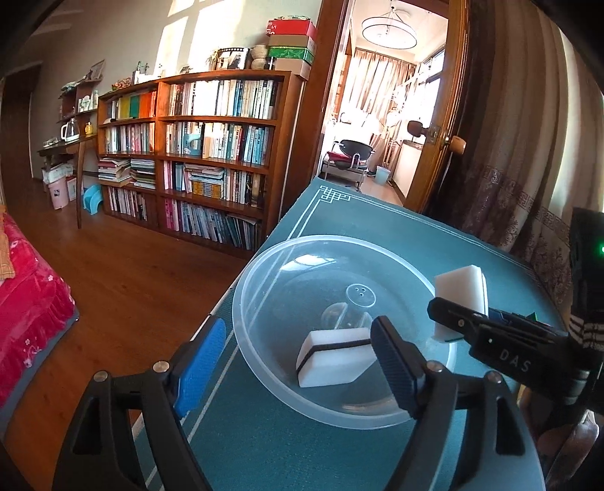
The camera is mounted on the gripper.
<question>Could you estimate how far the spot at pixel (482, 152) is from the camera?</question>
<answer>around 57.5 cm</answer>
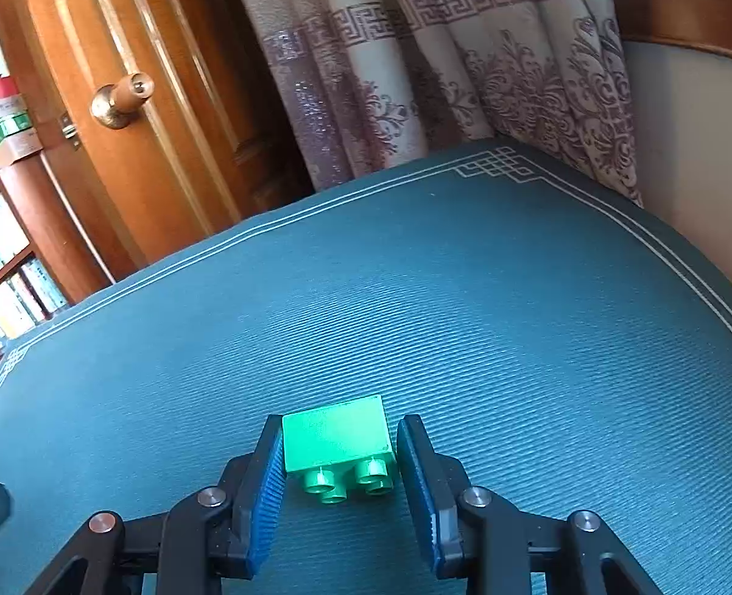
<question>Could you estimate how far the spot at pixel (345, 488) is from the camera?</question>
<answer>around 10.4 cm</answer>
